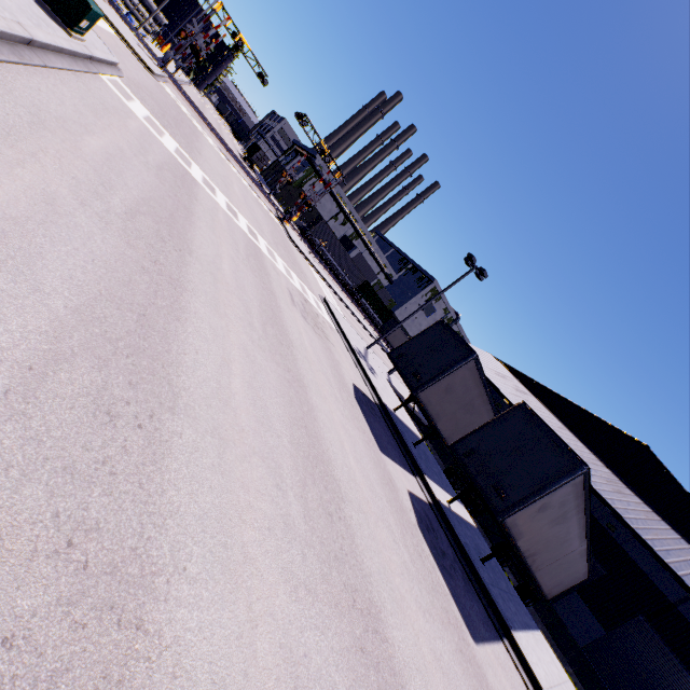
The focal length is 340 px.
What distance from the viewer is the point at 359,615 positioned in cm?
461

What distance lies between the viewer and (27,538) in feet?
7.18

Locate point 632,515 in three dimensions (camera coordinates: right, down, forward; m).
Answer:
(13.49, 8.03, 16.20)

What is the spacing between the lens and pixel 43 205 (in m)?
4.51

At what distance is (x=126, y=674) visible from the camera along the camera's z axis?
217 centimetres

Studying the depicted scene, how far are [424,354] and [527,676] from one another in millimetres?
9770

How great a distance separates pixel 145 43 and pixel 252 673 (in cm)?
4630

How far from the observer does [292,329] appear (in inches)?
457

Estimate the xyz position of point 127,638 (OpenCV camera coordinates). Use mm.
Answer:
(-1445, 1954, 2295)

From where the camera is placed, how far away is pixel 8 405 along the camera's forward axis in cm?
259

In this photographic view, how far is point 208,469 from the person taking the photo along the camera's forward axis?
3959 millimetres

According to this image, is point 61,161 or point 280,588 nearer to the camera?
point 280,588

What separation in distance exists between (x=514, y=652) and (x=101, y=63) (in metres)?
23.1

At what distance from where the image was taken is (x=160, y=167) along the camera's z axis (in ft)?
34.6

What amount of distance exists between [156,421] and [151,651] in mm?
2027

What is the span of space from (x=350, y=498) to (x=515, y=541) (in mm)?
7634

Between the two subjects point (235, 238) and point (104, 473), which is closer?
point (104, 473)

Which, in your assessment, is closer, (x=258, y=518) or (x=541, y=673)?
(x=258, y=518)

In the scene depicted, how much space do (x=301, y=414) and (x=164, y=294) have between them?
3534mm

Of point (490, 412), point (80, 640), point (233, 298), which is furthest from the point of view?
point (490, 412)

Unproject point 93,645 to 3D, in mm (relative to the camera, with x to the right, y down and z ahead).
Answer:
(-1552, 1851, 2127)

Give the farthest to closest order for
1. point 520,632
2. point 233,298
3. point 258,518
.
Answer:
1. point 520,632
2. point 233,298
3. point 258,518

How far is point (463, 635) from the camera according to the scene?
714 centimetres
